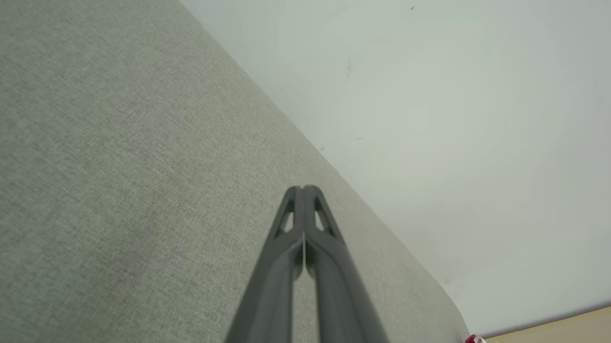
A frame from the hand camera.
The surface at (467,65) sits 21in from the camera.
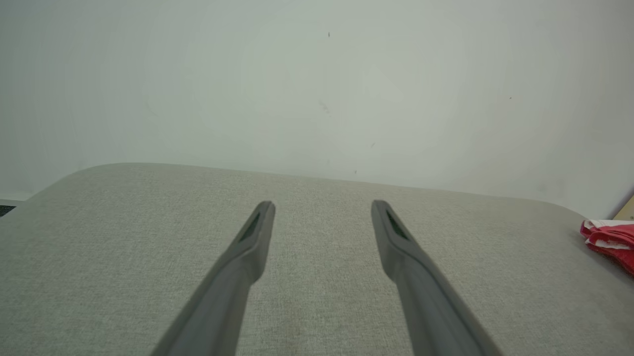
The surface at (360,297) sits 8in from the camera.
